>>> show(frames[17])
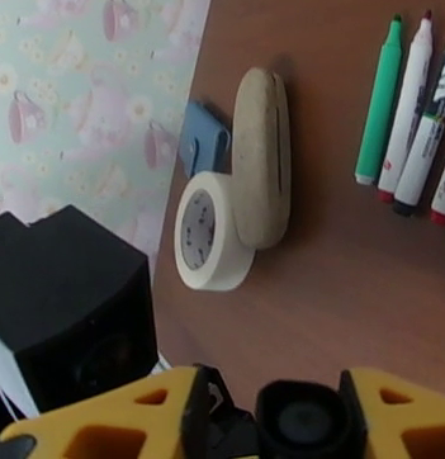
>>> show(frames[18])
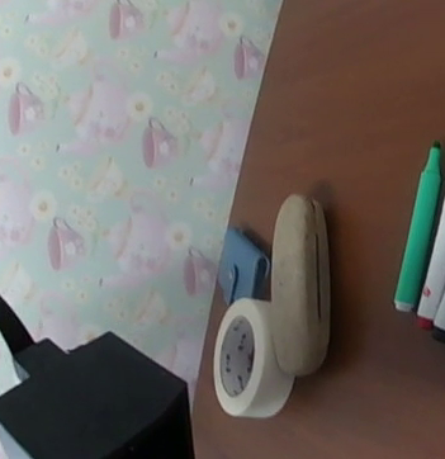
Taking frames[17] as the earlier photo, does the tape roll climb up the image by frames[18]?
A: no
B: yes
A: no
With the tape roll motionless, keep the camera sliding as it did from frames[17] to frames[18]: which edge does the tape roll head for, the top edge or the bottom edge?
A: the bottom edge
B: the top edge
A: the bottom edge
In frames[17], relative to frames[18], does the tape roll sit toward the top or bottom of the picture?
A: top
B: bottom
A: top
